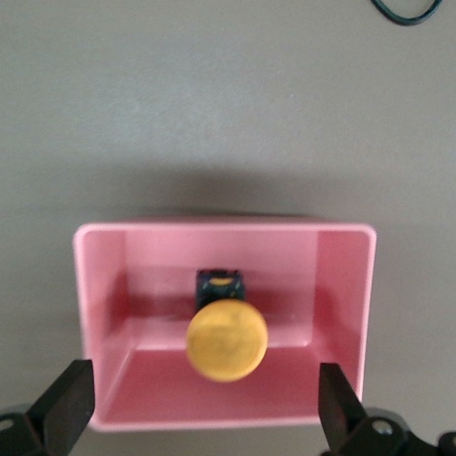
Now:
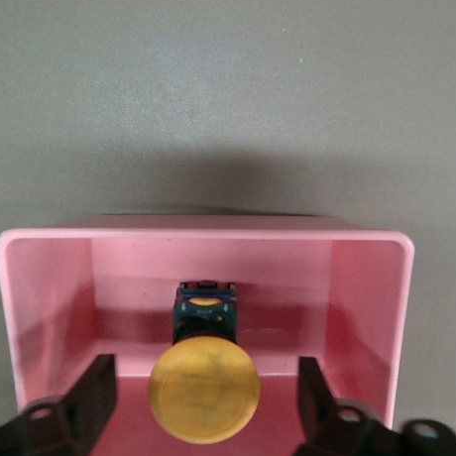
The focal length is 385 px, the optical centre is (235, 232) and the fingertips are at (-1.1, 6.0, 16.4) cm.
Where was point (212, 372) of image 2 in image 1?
[234, 325]
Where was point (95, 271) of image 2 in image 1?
[128, 261]
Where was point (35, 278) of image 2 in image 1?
[97, 263]
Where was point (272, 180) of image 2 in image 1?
[269, 188]
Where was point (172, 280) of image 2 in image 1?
[190, 268]
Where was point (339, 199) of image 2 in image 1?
[322, 203]
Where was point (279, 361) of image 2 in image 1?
[275, 333]
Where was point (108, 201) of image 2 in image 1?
[139, 205]
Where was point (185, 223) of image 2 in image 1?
[204, 219]
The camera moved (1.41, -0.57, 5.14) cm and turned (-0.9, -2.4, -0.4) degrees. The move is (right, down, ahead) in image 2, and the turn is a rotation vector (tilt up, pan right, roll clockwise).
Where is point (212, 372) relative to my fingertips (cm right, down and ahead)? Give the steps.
Same point in image 1: (234, 325)
Lens distortion: small
Without the rotation = (234, 325) rotated by (0.9, 2.4, 0.4) degrees = (249, 319)
Disparity in y = 319 − 372 = -53 px
Pixels from centre = 319 − 232 = 87 px
Depth = (focal length × move down − pixels from centre × move ahead) ÷ disparity = (385 × (-0.57) − 87 × 5.14) ÷ (-53) = (-219.45 − 447.18) ÷ (-53) = -666.63 ÷ (-53) = 12.6 cm
Right of the camera = (x − centre x) × depth ÷ focal length = (212 − 235) × 12.6 ÷ 385 = -0.8 cm
Down from the camera = (y − centre y) × depth ÷ focal length = (372 − 232) × 12.6 ÷ 385 = 4.6 cm
Offset = (right, down, depth) − fingertips = (-0.8, 4.6, 12.6) − (-1.1, 6.0, 16.4) = (0.3, -1.4, -3.8) cm
Would the fingertips close on that exact spot? no
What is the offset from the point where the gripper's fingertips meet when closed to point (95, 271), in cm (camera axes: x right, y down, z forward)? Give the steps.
Same point in image 1: (128, 261)
Lens distortion: small
Without the rotation = (128, 261) rotated by (0.9, 2.4, 0.4) degrees = (145, 254)
Disparity in x = 145 − 95 = 50 px
Pixels from centre = 145 − 235 = -90 px
Depth = (focal length × move right − pixels from centre × move ahead) ÷ disparity = (385 × 1.41 − (-90) × 5.14) ÷ 50 = (542.85 − (-462.6)) ÷ 50 = 1005.45 ÷ 50 = 20.1 cm
Right of the camera = (x − centre x) × depth ÷ focal length = (95 − 235) × 20.1 ÷ 385 = -7.3 cm
Down from the camera = (y − centre y) × depth ÷ focal length = (271 − 232) × 20.1 ÷ 385 = 2.0 cm
Offset = (right, down, depth) − fingertips = (-7.3, 2.0, 20.1) − (-1.1, 6.0, 16.4) = (-6.2, -4.0, 3.7) cm
Would the fingertips close on that exact spot? no
